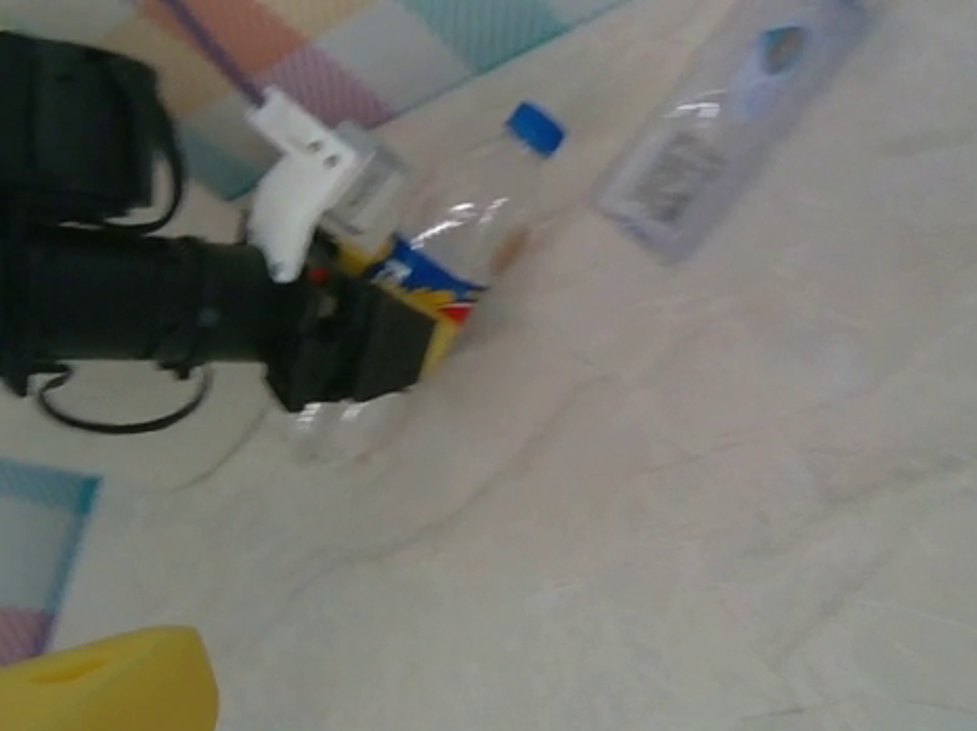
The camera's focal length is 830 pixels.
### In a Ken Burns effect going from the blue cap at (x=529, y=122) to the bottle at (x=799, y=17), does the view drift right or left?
Right

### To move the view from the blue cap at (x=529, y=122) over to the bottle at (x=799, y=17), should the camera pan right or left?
Right

